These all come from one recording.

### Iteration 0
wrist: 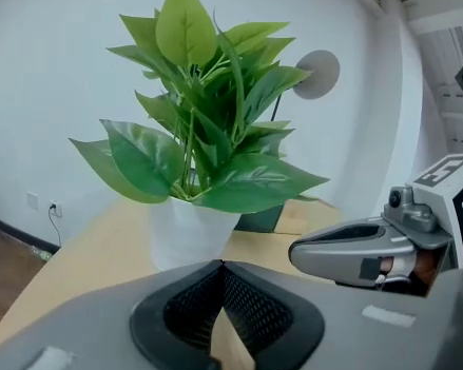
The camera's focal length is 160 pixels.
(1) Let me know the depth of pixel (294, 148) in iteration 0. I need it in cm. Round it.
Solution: The camera is separated from pixel (294, 148) in iteration 0 by 80 centimeters.

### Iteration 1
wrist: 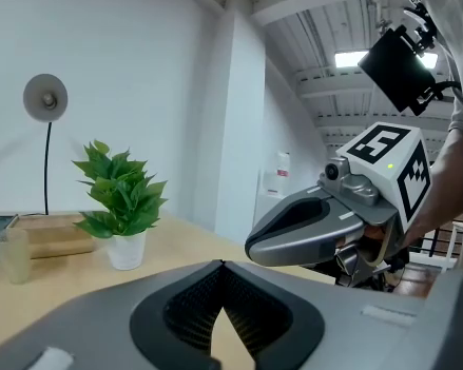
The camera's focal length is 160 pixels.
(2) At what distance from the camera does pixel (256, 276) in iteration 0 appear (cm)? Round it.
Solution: The z-distance from the camera to pixel (256, 276) in iteration 0 is 9 centimeters.
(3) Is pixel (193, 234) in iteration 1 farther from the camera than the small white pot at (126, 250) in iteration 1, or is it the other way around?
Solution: Of the pair pixel (193, 234) in iteration 1 and the small white pot at (126, 250) in iteration 1, the one farther out is pixel (193, 234) in iteration 1.
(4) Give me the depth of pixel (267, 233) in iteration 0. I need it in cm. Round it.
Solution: Pixel (267, 233) in iteration 0 has a depth from the camera of 32 centimeters.
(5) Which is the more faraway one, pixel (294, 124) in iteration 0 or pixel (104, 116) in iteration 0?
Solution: Of pixel (294, 124) in iteration 0 and pixel (104, 116) in iteration 0, the one farther from the camera is pixel (294, 124) in iteration 0.
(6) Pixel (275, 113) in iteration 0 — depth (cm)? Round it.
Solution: Pixel (275, 113) in iteration 0 appears at a camera distance of 55 centimeters.
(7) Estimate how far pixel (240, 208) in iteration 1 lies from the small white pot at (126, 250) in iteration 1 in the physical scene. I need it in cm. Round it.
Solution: The distance separating the small white pot at (126, 250) in iteration 1 and pixel (240, 208) in iteration 1 is roughly 99 centimeters.
